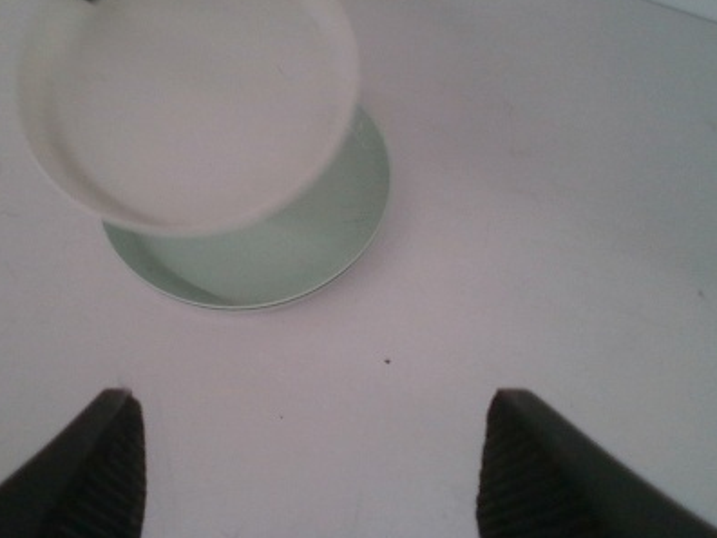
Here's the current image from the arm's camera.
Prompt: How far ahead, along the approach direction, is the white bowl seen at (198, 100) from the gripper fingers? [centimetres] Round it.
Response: About 34cm along the axis.

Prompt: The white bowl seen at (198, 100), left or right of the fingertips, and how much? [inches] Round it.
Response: Probably 2in left.

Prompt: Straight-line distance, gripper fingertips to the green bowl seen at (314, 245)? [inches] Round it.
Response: Around 15in, I'd say.

